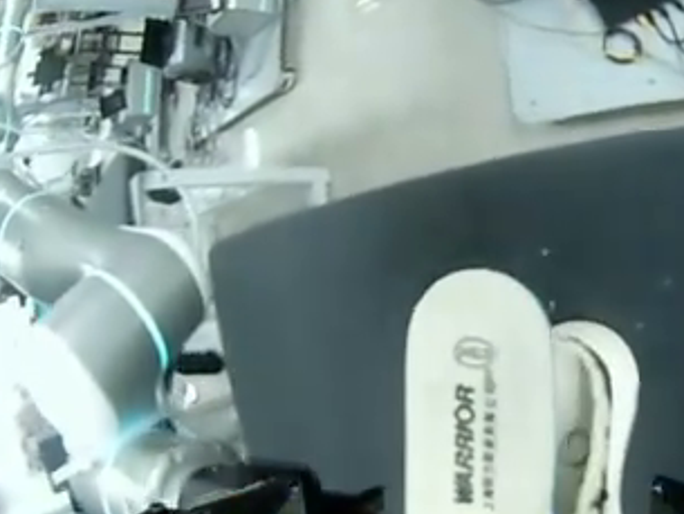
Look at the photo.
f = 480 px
I want to know how far pixel <276, 140> is from the camera. I need it in cm.
Answer:
Estimated at 191.1 centimetres.
how much behind pixel <595, 344> is pixel <196, 454>
I need it in cm.
Answer:
Something like 4.7 centimetres.
Camera distance of pixel <202, 19>, in cm?
Answer:
About 173.3 centimetres from the camera.
From the viewpoint of this shot, is pixel <324, 173> under 300 centimetres away?
Answer:
yes
Pixel <626, 23> closer than pixel <501, 178>?
Answer:
no
Distance, pixel <196, 454> to pixel <276, 140>, in cm?
Answer:
roughly 173.5 centimetres
Please give distance of pixel <595, 344> from pixel <501, 178>. I need it in cm.
Answer:
Roughly 13.9 centimetres in a straight line.
